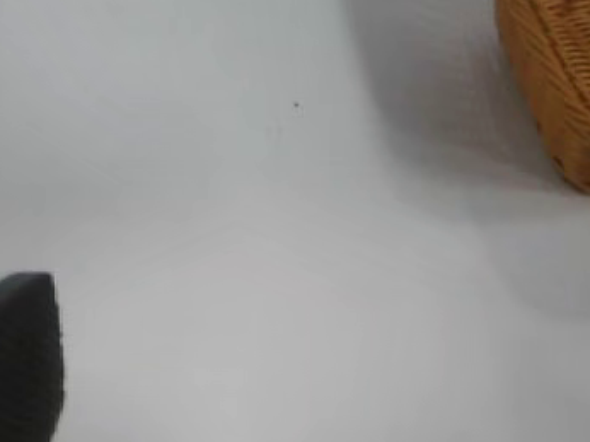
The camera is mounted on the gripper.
Query: does the point at (503, 198) sit further than 1000 millimetres away from the lens
Options: No | Yes
Result: No
Query: Tell me which of the point at (75, 34) and the point at (45, 401) is more distant from the lens.
Options: the point at (75, 34) | the point at (45, 401)
Result: the point at (75, 34)
Query: How far is the point at (75, 34) located from the point at (389, 46)?
Options: 389 millimetres | 182 millimetres | 266 millimetres | 124 millimetres
Result: 182 millimetres
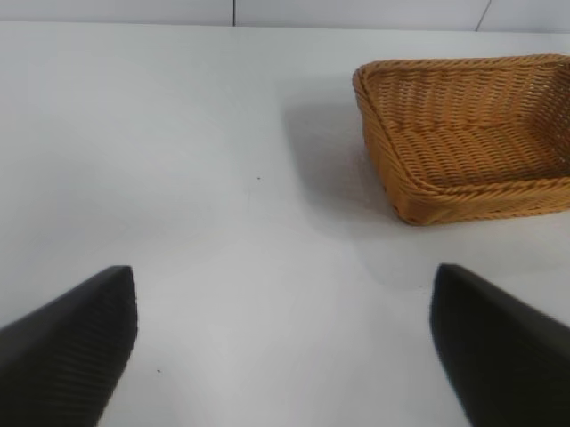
Query: does the point at (44, 91) sit further than 410 millimetres away from the lens
Options: No | Yes
Result: Yes
Query: Tell me which of the point at (381, 25) and the point at (297, 391) is more distant from the lens.
Options: the point at (381, 25) | the point at (297, 391)
Result: the point at (381, 25)
Query: How far is the point at (297, 391) located from the point at (178, 333)?
Options: 106 millimetres | 74 millimetres
Result: 106 millimetres
